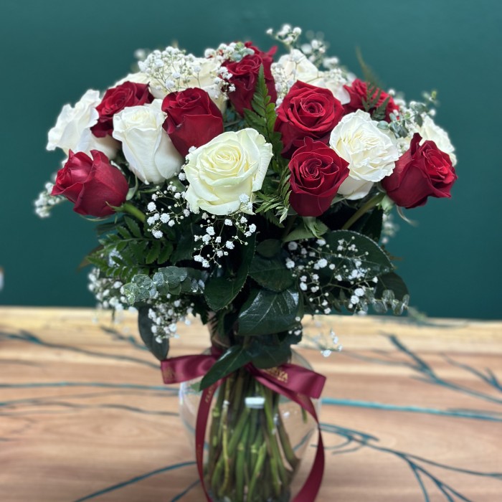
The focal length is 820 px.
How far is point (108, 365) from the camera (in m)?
0.959
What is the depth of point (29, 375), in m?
0.930
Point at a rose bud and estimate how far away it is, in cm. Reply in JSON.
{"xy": [315, 177], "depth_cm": 57.7}
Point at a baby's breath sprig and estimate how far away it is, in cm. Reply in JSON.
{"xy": [333, 280], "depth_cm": 66.2}
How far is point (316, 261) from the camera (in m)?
0.655
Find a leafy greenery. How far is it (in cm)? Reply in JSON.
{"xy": [278, 163], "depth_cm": 62.0}
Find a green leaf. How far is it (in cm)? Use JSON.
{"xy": [230, 279], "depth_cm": 64.4}
